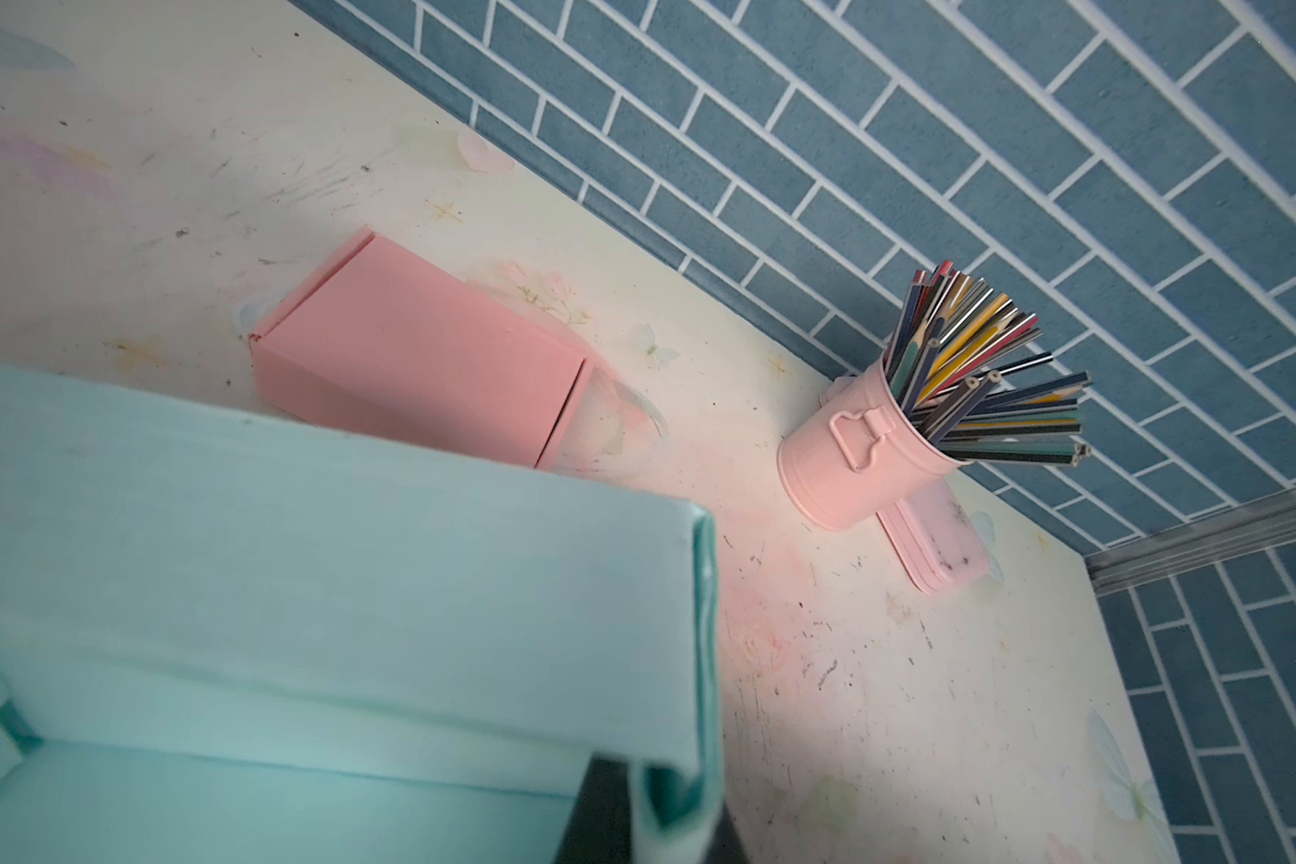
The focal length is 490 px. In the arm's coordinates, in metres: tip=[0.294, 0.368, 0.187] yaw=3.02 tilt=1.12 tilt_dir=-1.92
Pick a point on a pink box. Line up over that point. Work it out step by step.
Pink box: pixel (386, 351)
Where the gripper would land: (480, 781)
Error right in the picture ≈ -0.088 m
Error up in the picture ≈ 0.180 m
Picture right, in the arm's axes = (cos(yaw), sin(yaw)) = (cos(3.02), sin(3.02)) = (-0.993, 0.121)
Picture up, in the arm's axes = (-sin(yaw), cos(yaw)) = (-0.121, -0.993)
Move = error right * picture right + error up * picture up = -0.088 * (-0.993, 0.121) + 0.180 * (-0.121, -0.993) = (0.066, -0.189) m
Goal = tip + move = (0.294, 0.368) + (0.066, -0.189) = (0.360, 0.179) m
Distance to move = sqrt(0.066^2 + (-0.189)^2) = 0.200 m
Lined up before moving (within 0.02 m)? 0.200 >= 0.02, so no
